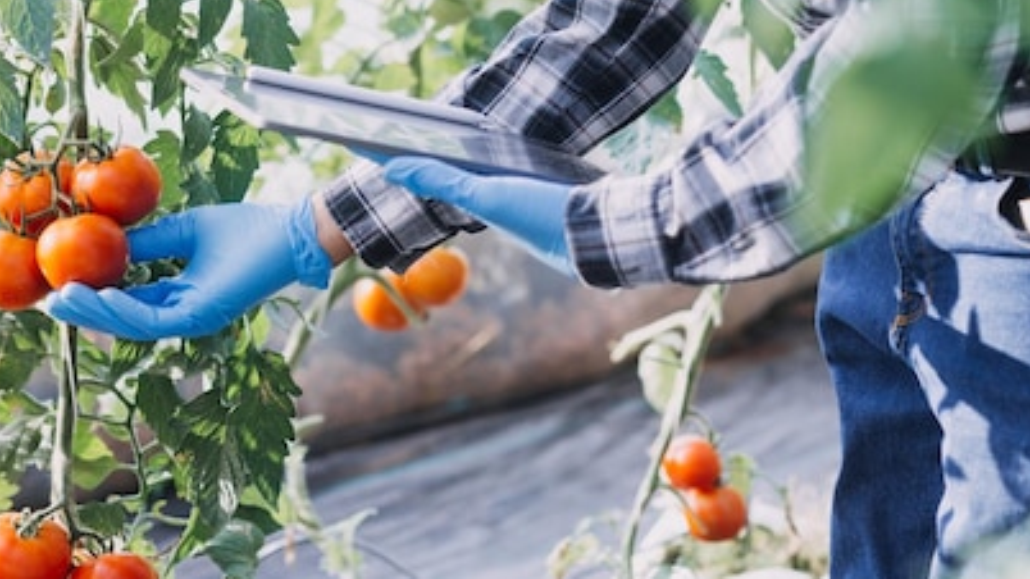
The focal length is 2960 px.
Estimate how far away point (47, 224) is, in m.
1.786
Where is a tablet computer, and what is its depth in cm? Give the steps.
Position in the image: (383, 121)
Edges: (183, 75), (603, 172)
Apparent size = sqrt((603 - 183)^2 + (172 - 75)^2) = 431 px
Physical size ≈ 24.8 cm
Depth = focal length * physical size / apparent size = 2960 * 24.8 / 431 = 170.3 cm
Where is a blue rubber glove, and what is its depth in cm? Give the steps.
Position in the image: (208, 272)
Edges: (57, 318), (316, 231)
Apparent size = sqrt((316 - 57)^2 + (318 - 231)^2) = 273 px
Physical size ≈ 16.9 cm
Depth = focal length * physical size / apparent size = 2960 * 16.9 / 273 = 183.2 cm
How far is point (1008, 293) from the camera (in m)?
1.696
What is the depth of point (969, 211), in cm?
172.0
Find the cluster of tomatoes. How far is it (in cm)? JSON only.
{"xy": [62, 224], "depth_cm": 173.3}
